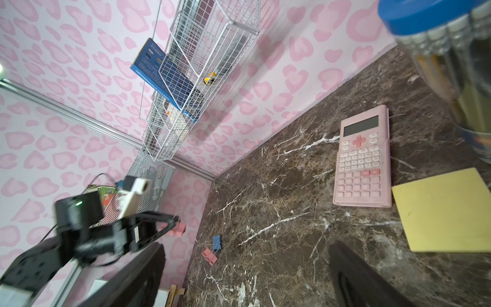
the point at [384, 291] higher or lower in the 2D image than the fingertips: Lower.
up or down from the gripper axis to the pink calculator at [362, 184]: Down.
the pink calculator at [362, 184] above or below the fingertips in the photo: Above.
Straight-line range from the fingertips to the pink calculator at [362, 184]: 25 centimeters.
